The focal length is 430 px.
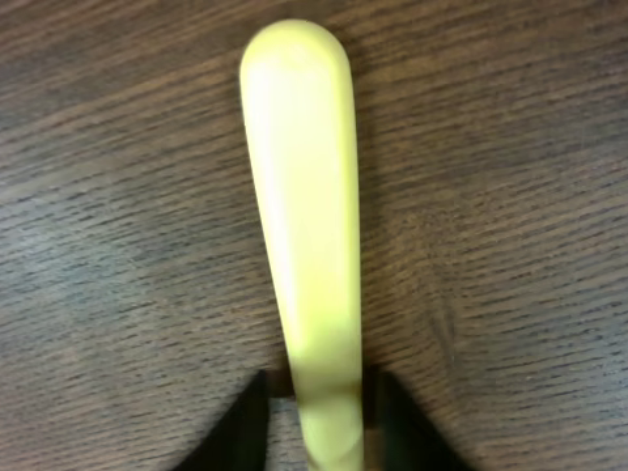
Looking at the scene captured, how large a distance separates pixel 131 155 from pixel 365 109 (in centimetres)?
5.4

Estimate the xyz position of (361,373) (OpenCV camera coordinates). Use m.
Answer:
(0.011, 0.032, 0.098)

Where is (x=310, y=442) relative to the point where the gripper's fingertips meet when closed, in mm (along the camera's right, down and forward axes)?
(-3, 14, 4)

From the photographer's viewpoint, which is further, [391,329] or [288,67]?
[391,329]

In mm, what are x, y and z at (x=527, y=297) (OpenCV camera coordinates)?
(47, 14, 91)

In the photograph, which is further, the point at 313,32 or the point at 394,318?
the point at 394,318

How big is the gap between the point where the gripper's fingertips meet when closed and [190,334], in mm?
34

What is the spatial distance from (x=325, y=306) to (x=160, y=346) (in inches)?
1.75

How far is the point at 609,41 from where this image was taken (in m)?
0.08

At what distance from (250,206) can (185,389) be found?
0.05 m

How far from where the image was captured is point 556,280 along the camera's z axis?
0.09 metres

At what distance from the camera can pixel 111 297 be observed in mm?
103

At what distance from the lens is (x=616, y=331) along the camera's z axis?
0.09 meters

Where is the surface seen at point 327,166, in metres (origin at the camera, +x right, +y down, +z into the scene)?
(0.003, -0.013, 0.079)

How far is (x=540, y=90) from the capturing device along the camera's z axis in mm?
85

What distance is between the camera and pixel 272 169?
0.08 metres

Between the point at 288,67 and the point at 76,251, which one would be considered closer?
the point at 288,67

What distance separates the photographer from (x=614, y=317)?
0.294 ft

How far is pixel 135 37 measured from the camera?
94mm

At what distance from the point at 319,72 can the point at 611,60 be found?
0.06 m

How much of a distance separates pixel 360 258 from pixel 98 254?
2.44 inches

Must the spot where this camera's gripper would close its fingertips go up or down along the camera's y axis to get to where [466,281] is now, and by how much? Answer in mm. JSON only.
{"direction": "up", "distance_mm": 24}

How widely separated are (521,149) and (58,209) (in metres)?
0.11

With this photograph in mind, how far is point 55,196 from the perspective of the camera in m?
0.10

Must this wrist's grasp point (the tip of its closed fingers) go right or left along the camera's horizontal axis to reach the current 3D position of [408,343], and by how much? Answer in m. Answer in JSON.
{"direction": "right", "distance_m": 0.019}
